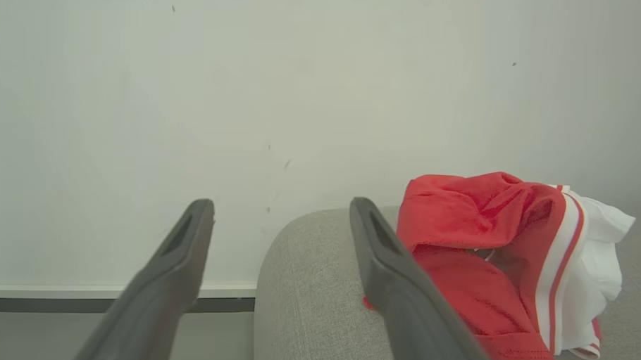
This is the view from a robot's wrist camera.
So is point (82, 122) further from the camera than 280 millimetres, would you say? Yes
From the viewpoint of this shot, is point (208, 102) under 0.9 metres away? Yes
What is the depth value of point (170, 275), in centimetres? 7.9 centimetres
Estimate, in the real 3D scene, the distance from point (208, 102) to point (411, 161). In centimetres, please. 36.4 centimetres
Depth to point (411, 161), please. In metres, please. 0.636 metres
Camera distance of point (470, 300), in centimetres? 26.1 centimetres
